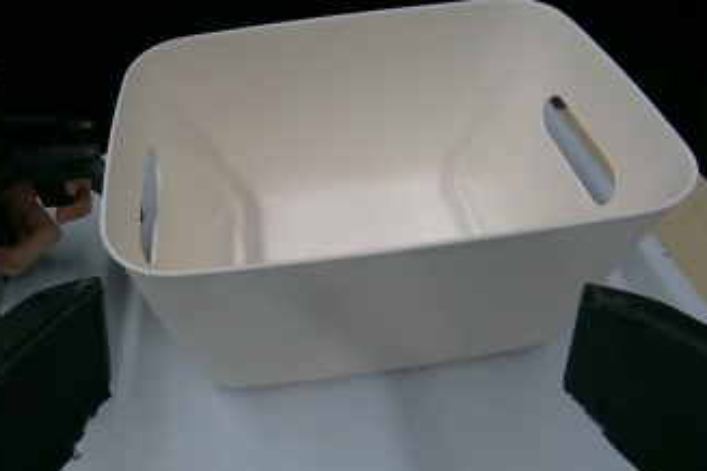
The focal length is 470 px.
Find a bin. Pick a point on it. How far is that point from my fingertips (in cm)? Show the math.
Where the fingertips would meet: pixel (326, 286), depth ≈ 11.2 cm
Bin: pixel (392, 301), depth ≈ 21.9 cm
Forward = object depth - fingertip depth = 21.9 - 11.2 = 10.7 cm
Right of the fingertips ≈ 3.9 cm
Down from the fingertips ≈ 1.3 cm
Total distance = √(forward² + right² + down²) = √(10.7² + 3.9² + 1.3²) = 11.5 cm
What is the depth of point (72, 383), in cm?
7.6
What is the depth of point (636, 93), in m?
0.230
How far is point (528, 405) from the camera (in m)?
0.289
